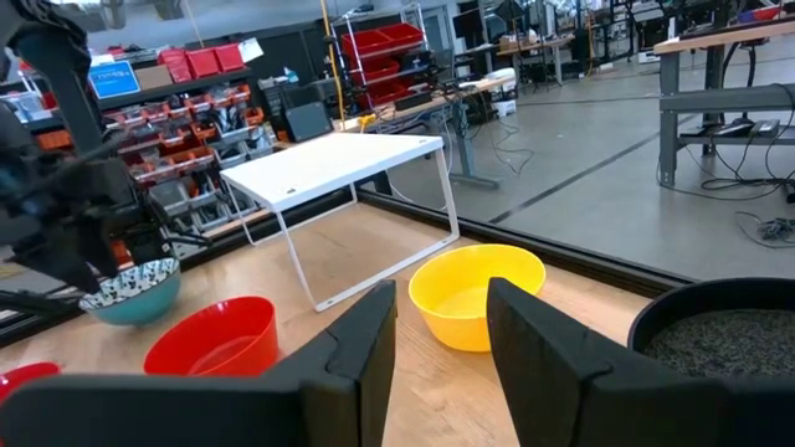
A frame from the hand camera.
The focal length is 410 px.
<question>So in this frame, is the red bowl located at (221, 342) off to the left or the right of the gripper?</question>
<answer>Left</answer>
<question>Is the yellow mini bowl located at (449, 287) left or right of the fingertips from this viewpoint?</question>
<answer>Right</answer>
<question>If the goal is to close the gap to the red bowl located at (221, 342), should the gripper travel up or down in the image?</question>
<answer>Down</answer>
